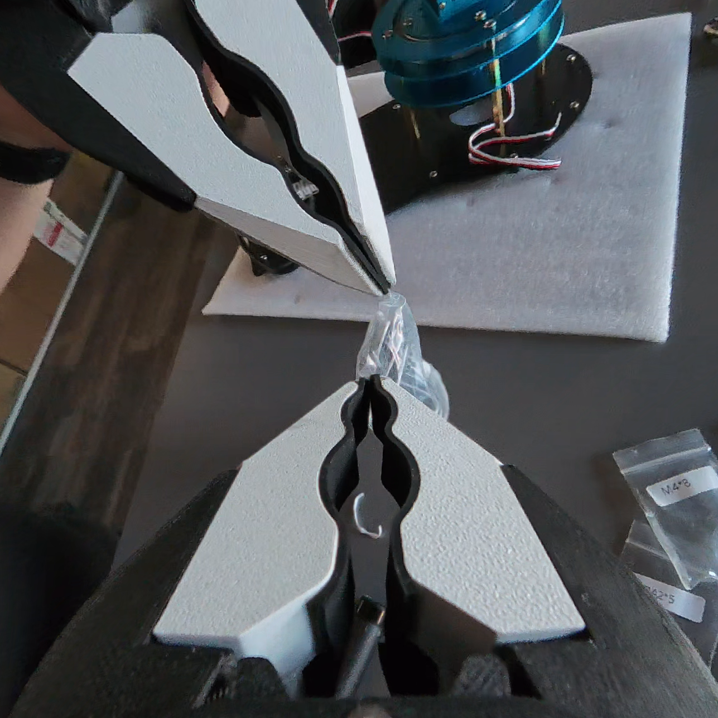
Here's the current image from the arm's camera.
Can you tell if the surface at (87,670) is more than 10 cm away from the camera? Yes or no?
No
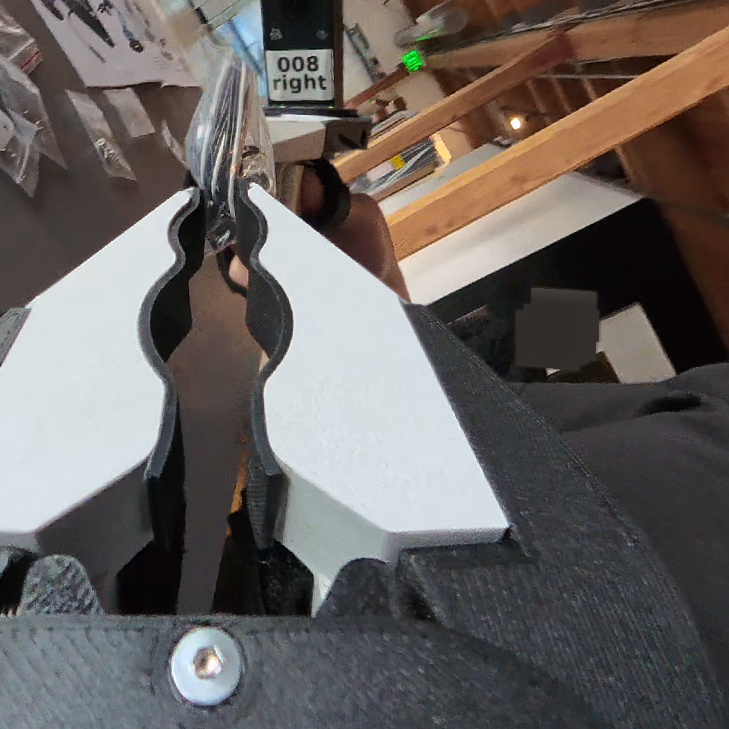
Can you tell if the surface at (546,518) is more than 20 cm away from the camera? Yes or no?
No
